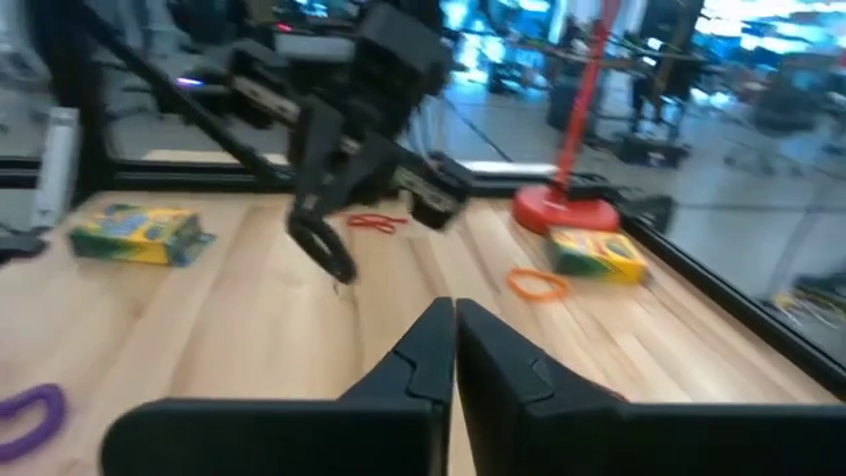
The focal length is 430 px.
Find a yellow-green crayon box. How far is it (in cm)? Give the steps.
Pixel: (595, 255)
Opposite edges: (549, 250), (643, 261)
Size in the image = sqrt((643 - 549)**2 + (261 - 250)**2) = 95 px
Actual size ~ 10.3 cm
Depth = focal length * actual size / size in the image = 430 * 10.3 / 95 = 46.6 cm
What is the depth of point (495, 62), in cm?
457.2
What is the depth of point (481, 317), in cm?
9.1
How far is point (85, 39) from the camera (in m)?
0.50
